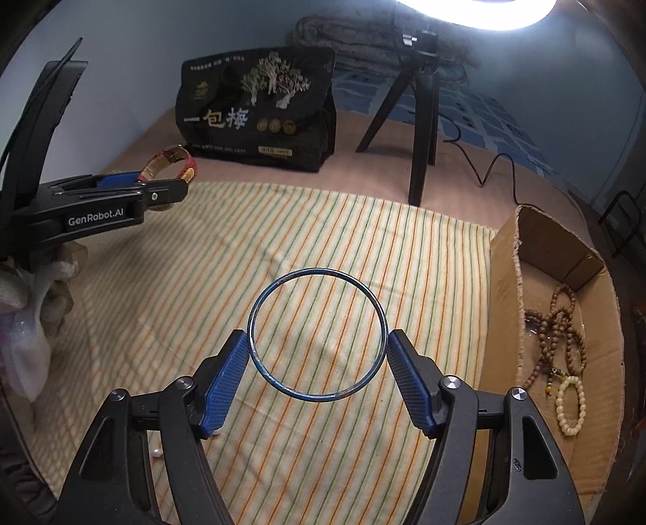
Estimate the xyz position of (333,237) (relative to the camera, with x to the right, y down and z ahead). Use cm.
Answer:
(1.4, -2.7, 22.0)

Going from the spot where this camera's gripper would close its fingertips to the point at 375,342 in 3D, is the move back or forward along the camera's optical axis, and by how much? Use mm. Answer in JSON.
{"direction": "forward", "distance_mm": 37}

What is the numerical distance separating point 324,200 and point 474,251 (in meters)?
0.163

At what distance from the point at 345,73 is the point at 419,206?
757 mm

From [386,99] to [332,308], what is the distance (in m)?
0.249

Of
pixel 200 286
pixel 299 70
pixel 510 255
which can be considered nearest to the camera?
pixel 510 255

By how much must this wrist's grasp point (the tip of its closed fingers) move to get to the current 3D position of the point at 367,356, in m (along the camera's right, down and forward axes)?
(0.033, 0.024, 0.031)

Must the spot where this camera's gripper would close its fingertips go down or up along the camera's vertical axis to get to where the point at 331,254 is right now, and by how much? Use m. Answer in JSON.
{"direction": "up", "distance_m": 0.049}

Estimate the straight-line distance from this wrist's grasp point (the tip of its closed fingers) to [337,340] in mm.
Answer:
42

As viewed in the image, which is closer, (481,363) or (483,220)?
(481,363)

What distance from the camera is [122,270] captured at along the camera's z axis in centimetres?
19.7

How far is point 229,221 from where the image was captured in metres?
0.233

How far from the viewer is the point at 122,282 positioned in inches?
7.45

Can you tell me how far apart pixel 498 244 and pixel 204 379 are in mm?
243

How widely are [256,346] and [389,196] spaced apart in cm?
20.9

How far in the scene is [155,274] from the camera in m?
0.197

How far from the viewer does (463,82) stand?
0.636 meters

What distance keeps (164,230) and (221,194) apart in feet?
0.245

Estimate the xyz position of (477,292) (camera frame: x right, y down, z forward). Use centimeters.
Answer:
(14.1, 2.1, 18.7)

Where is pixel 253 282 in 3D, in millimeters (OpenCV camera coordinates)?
(-52, 11, 195)

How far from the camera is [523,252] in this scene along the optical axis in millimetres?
195

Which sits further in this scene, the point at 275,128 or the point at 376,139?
the point at 376,139

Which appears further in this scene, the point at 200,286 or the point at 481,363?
the point at 200,286

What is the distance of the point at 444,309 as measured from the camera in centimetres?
17.9

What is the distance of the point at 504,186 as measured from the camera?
0.963 ft

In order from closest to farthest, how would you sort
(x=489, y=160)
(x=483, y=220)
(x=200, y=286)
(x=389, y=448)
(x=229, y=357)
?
(x=229, y=357)
(x=389, y=448)
(x=200, y=286)
(x=483, y=220)
(x=489, y=160)

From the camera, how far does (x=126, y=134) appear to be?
35.1 cm
